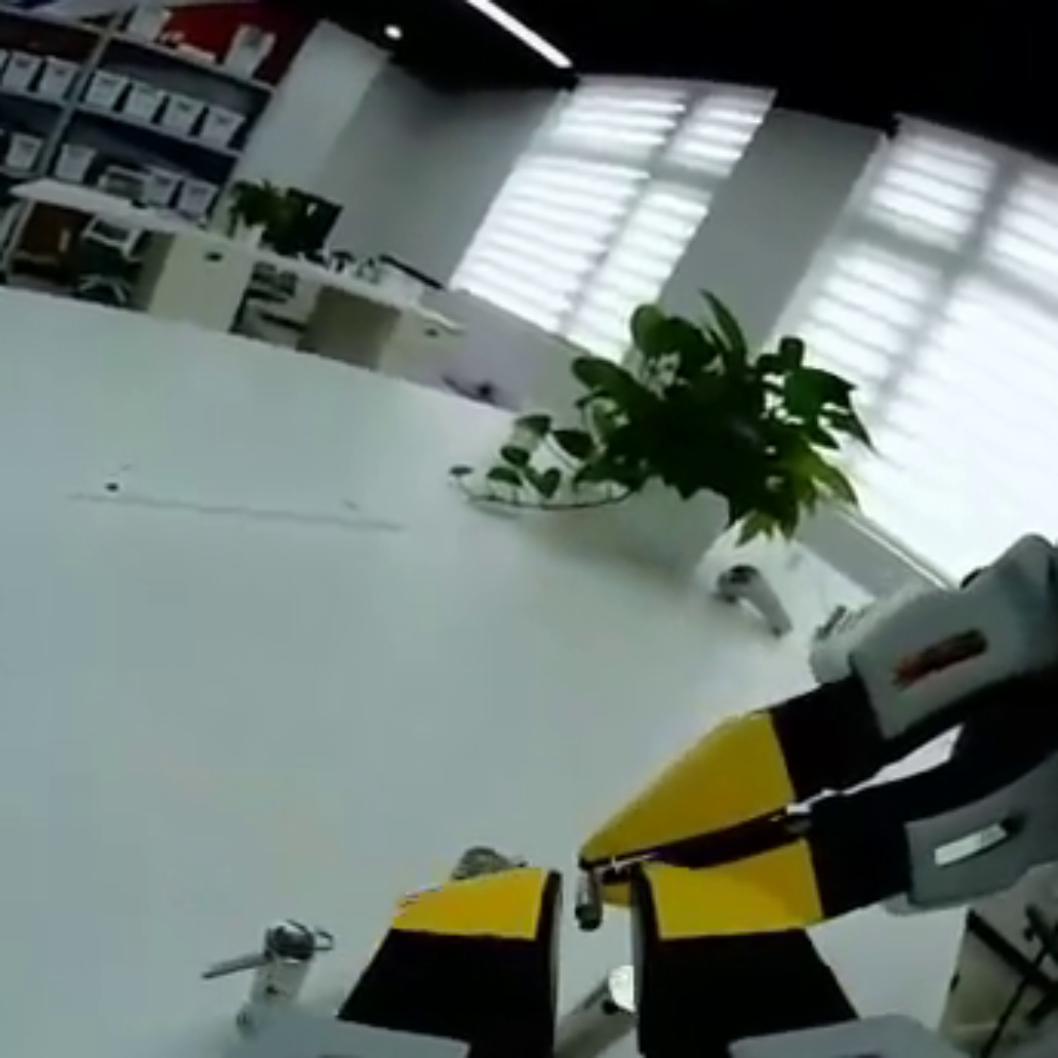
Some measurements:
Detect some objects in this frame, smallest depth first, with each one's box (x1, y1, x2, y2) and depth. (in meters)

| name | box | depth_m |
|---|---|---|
| green potted plant | [452, 292, 870, 566] | 0.778 |
| white storage box | [157, 95, 206, 135] | 3.051 |
| white window blind | [452, 80, 769, 357] | 3.268 |
| white storage box | [175, 178, 218, 221] | 3.530 |

